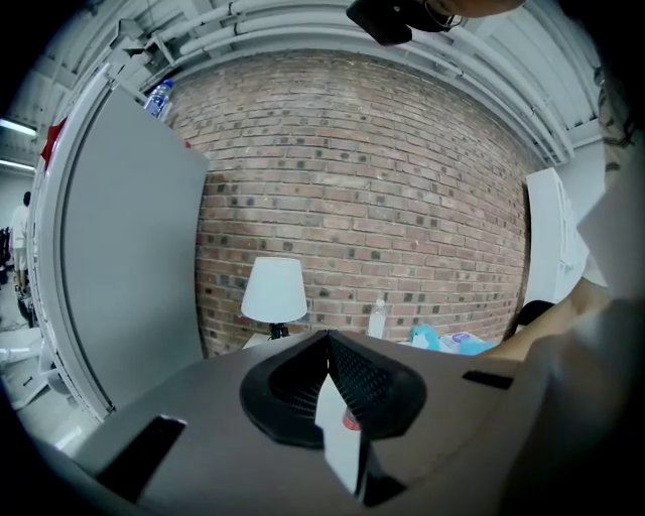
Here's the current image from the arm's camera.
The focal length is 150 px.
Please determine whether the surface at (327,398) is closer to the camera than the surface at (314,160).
Yes.

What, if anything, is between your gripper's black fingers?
A white object with a small red mark on it is between the black fingers.

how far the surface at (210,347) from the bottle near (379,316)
Around 33.3 inches, point to point.

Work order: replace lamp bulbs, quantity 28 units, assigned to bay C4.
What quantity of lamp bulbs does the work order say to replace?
The work order says to replace 28 units.

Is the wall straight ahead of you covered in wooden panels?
No, the wall straight ahead is made of brick.

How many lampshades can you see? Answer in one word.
One

